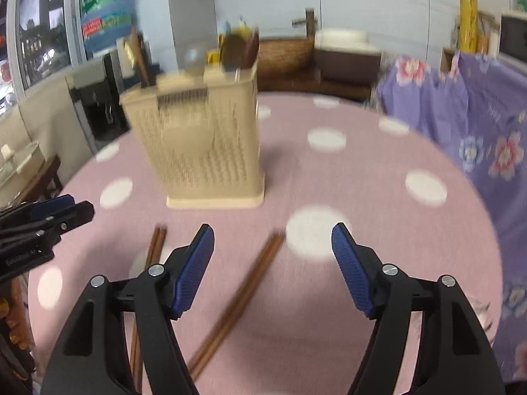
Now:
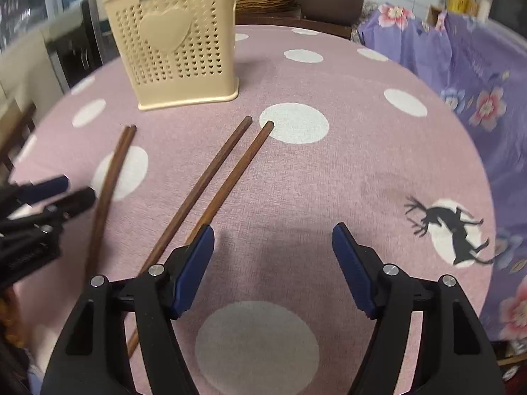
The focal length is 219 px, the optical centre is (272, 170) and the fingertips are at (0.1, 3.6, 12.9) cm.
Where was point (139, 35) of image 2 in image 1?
[161, 139]
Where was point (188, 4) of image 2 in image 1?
[209, 113]
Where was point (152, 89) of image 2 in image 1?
[179, 189]
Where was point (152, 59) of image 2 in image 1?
[177, 162]
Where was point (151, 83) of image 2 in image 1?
[177, 184]
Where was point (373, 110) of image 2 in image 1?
[394, 205]
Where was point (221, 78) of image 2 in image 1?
[247, 186]
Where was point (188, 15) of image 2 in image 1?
[210, 125]
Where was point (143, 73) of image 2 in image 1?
[169, 174]
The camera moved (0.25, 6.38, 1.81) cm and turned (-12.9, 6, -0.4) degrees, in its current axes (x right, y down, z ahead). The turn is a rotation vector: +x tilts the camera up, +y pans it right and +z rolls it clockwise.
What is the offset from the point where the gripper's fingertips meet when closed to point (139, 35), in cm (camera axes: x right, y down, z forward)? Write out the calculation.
Match in image 1: (161, 139)
Lens distortion: too large to triangulate
Estimated depth ≈ 16.1 cm
Right of the camera ≈ -13.8 cm
Down from the camera ≈ -13.9 cm
From the fingertips = (right, down, depth) − fingertips = (-13.8, -13.9, 16.1) − (0.1, 3.6, 12.9) = (-13.9, -17.5, 3.2) cm
Between the fingers? no
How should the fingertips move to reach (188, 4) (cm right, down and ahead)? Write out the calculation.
Match in image 1: (209, 113)
Lens distortion: too large to triangulate
Estimated depth ≈ 14.7 cm
Right of the camera ≈ -7.9 cm
Down from the camera ≈ -15.4 cm
From the fingertips = (right, down, depth) − fingertips = (-7.9, -15.4, 14.7) − (0.1, 3.6, 12.9) = (-8.0, -19.0, 1.8) cm
Between the fingers? no
